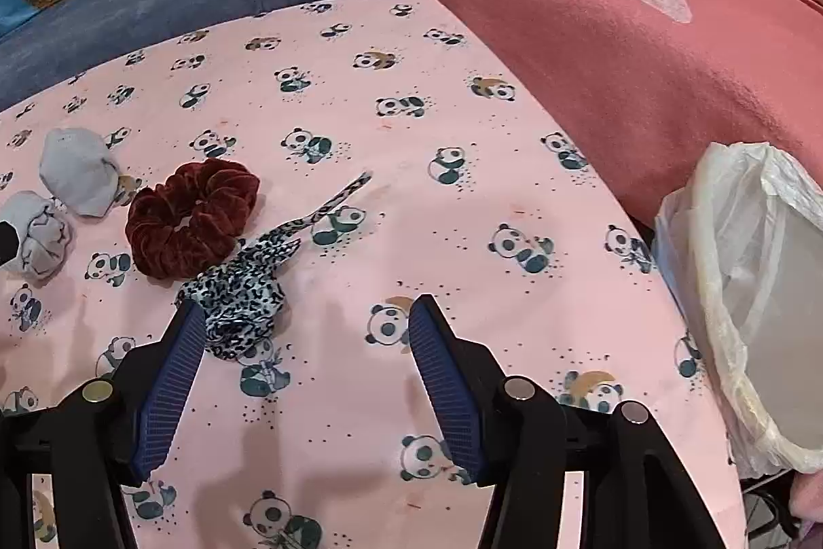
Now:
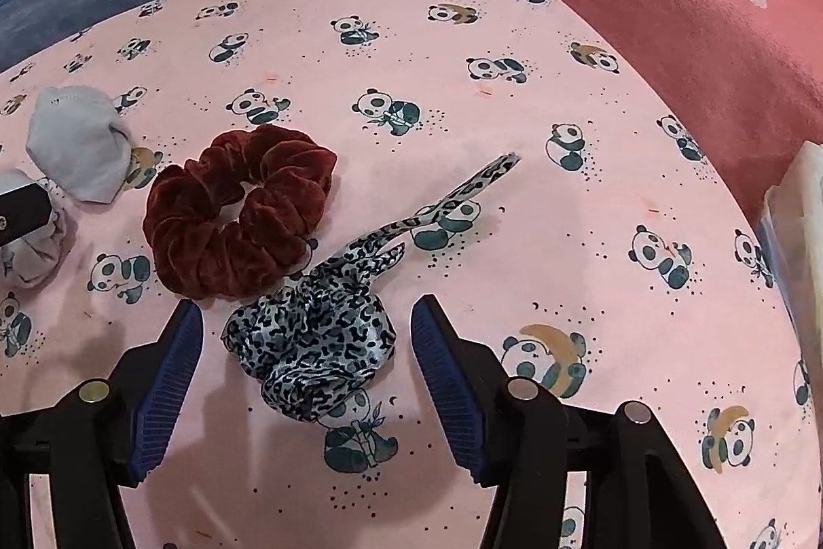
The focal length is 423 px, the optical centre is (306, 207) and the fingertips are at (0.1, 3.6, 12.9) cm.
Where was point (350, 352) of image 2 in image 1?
[252, 306]
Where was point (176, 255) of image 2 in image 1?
[146, 248]
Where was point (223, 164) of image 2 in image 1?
[181, 187]
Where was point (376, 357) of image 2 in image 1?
[268, 309]
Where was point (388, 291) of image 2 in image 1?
[290, 273]
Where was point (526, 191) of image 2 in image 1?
[405, 201]
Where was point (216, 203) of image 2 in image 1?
[176, 214]
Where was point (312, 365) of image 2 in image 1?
[229, 316]
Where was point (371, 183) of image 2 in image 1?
[287, 199]
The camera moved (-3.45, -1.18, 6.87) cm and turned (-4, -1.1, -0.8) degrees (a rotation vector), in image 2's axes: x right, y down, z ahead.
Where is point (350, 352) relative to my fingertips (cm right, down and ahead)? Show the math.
Same point in image 1: (252, 306)
Lens distortion: small
With the camera's turn undone = (252, 306) rotated by (4, 1.1, 0.8) degrees = (260, 274)
Shift in x = 260 - 350 = -90 px
Pixels from centre = 260 - 306 = -46 px
Depth = (focal length × move right - pixels from centre × move ahead) / shift = (423 × (-3.45) - (-46) × 6.87) / (-90) = (-1459.35 - (-316.02)) / (-90) = -1143.33 / (-90) = 12.7 cm
Right of the camera ≈ 1.4 cm
Down from the camera ≈ 4.6 cm
Offset = (right, down, depth) - fingertips = (1.4, 4.6, 12.7) - (0.1, 3.6, 12.9) = (1.3, 1.0, -0.2) cm
Between the fingers? yes
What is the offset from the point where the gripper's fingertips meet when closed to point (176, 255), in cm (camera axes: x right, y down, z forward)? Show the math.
Same point in image 1: (146, 248)
Lens distortion: small
With the camera's turn undone = (146, 248) rotated by (4, 1.1, 0.8) degrees = (156, 216)
Shift in y = 216 - 255 = -39 px
Pixels from centre = 216 - 207 = 9 px
Depth = (focal length × move down - pixels from centre × move ahead) / shift = (423 × (-1.18) - 9 × 6.87) / (-39) = (-499.14 - 61.83) / (-39) = -560.97 / (-39) = 14.4 cm
Right of the camera ≈ -4.6 cm
Down from the camera ≈ 1.7 cm
Offset = (right, down, depth) - fingertips = (-4.6, 1.7, 14.4) - (0.1, 3.6, 12.9) = (-4.7, -1.9, 1.5) cm
Between the fingers? no
